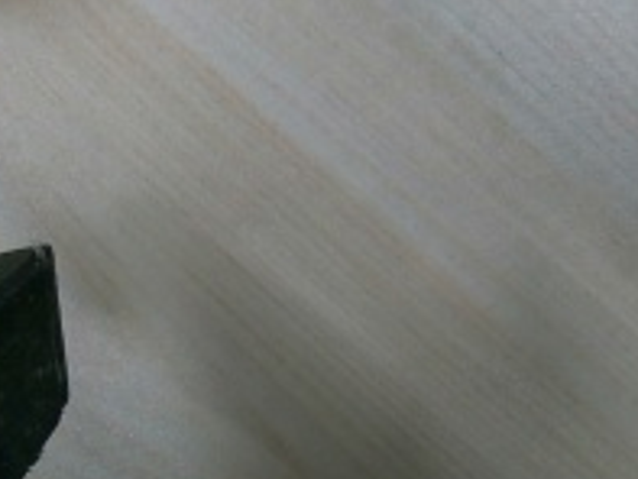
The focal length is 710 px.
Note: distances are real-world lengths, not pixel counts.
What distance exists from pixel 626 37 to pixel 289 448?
90 mm

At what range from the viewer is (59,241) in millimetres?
118

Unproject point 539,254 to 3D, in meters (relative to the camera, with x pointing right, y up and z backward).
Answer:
(0.037, -0.002, -0.119)

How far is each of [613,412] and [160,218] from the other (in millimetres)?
85

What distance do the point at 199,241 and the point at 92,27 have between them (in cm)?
3.9

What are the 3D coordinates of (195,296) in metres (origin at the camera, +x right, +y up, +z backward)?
(-0.021, -0.010, -0.119)

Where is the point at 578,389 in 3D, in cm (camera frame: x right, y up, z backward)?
(4.5, -2.6, -12.2)

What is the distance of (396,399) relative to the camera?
0.400 ft

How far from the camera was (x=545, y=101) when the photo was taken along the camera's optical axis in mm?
116

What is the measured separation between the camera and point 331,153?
11.7 cm

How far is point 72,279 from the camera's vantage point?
11.9 centimetres

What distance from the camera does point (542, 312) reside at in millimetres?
120

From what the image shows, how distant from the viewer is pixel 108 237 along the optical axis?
0.388 ft

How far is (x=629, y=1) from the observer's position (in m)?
0.115

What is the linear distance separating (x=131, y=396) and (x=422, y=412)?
1.98 inches

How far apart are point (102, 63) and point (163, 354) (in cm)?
5.0

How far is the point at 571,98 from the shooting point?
0.116 m
